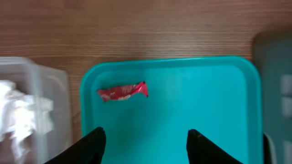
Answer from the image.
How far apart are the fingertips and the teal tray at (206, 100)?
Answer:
roughly 193 mm
